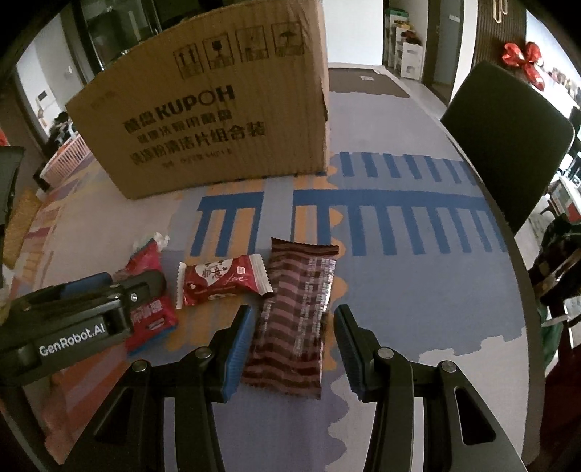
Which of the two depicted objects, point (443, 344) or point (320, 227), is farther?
point (320, 227)

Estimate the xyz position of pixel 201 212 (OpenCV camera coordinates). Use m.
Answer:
(-0.083, -0.034, 0.186)

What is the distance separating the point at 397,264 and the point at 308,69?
0.141 m

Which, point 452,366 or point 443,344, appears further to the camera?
point 443,344

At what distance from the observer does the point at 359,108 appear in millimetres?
260

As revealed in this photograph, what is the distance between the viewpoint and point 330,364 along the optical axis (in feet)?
0.381

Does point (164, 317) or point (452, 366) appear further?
point (164, 317)

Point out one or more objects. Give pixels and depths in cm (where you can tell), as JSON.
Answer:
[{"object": "brown striped bar", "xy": [294, 316], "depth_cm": 12.5}, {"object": "dark chair", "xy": [508, 138]}, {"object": "small red wrapped snack", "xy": [222, 280], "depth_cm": 12.9}]

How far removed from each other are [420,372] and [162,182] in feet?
0.815

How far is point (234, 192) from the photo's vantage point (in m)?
0.193

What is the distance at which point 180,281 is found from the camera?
0.456 ft

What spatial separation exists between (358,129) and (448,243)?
0.166m

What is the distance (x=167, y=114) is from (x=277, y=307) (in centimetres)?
16.1

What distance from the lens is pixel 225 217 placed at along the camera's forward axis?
17.9cm

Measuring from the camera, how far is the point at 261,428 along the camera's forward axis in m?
0.099

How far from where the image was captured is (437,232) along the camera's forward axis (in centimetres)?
15.0

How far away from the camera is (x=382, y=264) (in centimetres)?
14.3

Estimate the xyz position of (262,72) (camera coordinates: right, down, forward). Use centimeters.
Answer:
(-2.0, -11.1, 10.7)
